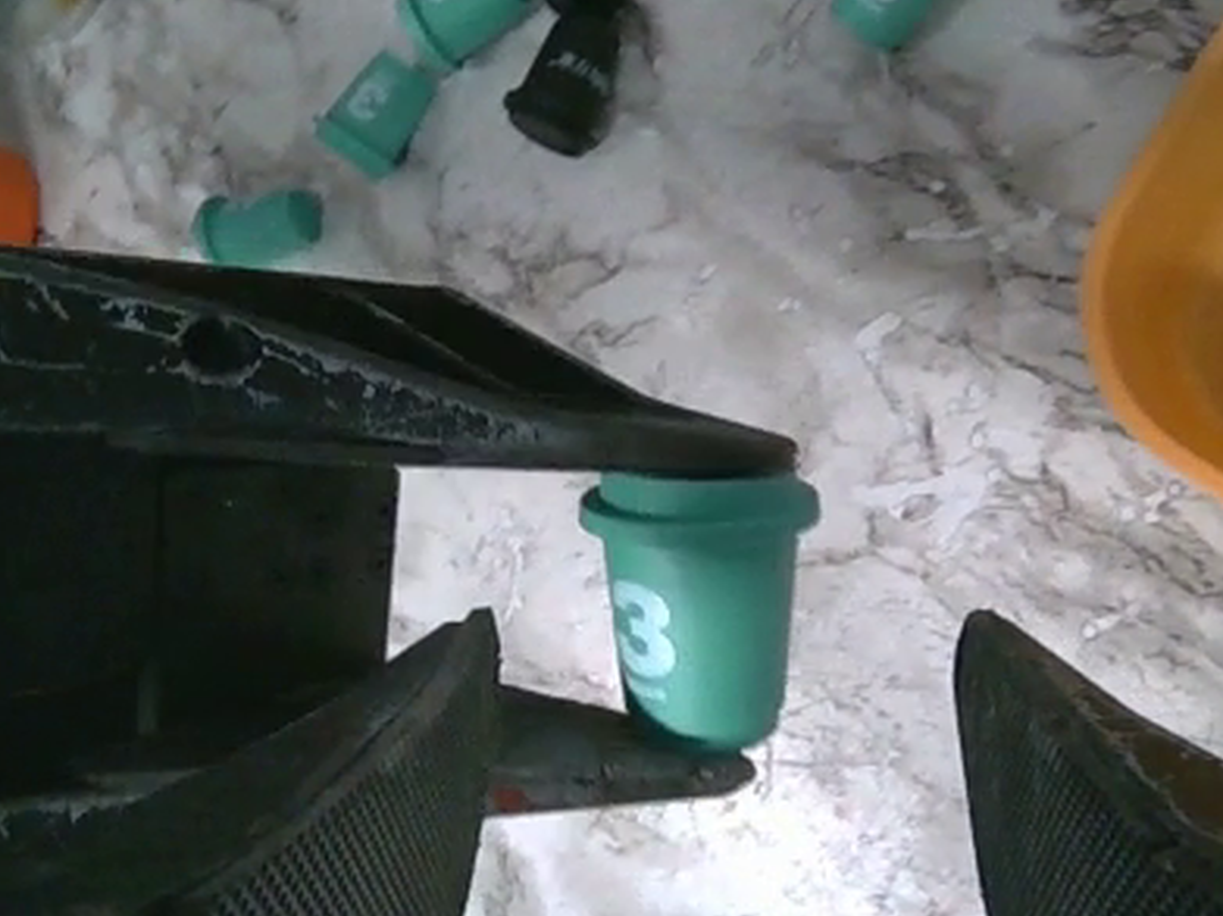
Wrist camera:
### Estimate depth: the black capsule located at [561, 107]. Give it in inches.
about 16.4 inches

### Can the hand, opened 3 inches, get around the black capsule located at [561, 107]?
yes

